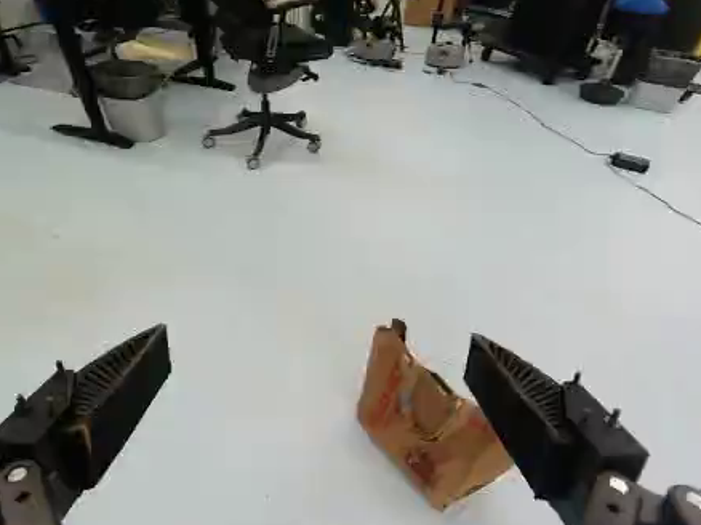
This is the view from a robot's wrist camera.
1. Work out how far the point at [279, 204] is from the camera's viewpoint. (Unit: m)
1.749 metres
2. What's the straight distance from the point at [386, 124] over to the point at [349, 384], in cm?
194.2 centimetres
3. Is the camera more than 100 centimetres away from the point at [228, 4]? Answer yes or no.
yes
